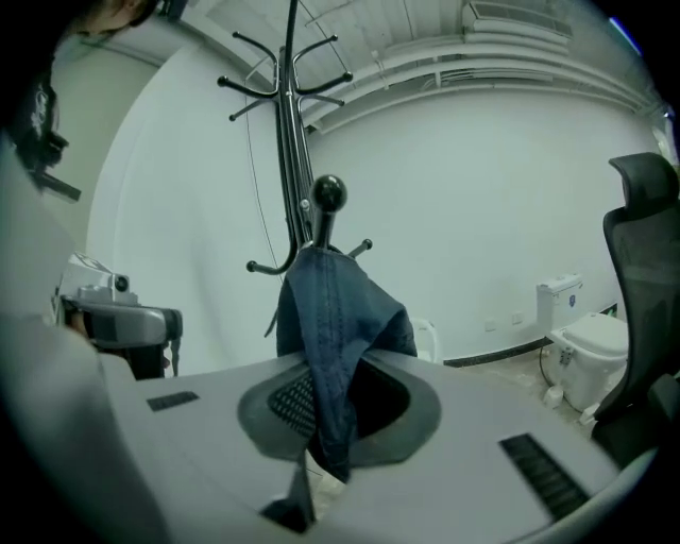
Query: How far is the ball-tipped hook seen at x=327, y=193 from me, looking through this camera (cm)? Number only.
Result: 9.2
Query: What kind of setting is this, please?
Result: An indoor room with white walls.
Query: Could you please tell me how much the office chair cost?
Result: Can't tell from the photo.
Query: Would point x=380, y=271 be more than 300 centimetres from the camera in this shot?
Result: No
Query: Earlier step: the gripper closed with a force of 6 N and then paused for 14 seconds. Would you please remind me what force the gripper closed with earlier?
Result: The gripper closed with a force of 6 N.
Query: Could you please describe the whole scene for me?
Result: A wide, fisheye view shows a room with white walls and exposed pipes along the ceiling. A dark blue cloth hangs from a black stand with ball-tipped hooks, just beyond the pale gripper in the foreground. A white toilet and a black mesh chair with a headrest are on the right.
